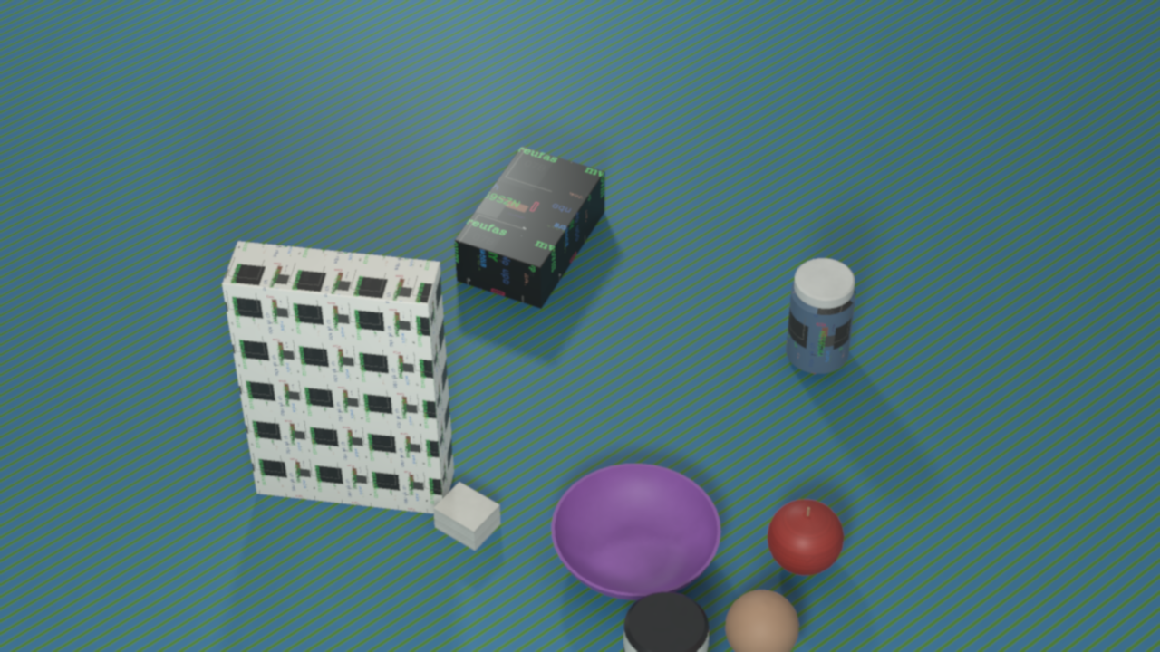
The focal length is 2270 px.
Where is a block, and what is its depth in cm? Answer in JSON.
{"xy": [467, 516], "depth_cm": 215.3}
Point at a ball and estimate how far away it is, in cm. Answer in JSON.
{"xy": [762, 623], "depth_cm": 202.5}
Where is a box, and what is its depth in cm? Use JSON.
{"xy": [530, 226], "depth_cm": 238.1}
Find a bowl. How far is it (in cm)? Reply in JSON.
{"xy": [635, 531], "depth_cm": 217.2}
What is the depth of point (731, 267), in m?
2.43
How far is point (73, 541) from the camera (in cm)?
217.1
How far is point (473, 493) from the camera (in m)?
2.17
